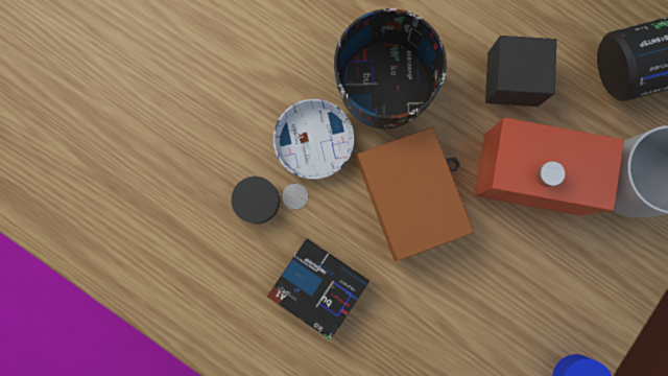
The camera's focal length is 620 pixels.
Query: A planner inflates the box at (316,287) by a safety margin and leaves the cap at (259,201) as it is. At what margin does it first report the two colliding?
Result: 4 centimeters
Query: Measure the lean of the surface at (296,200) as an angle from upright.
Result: 90°
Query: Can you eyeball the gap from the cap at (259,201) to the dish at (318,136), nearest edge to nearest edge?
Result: 2 centimeters
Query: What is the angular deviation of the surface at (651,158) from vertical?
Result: 90°
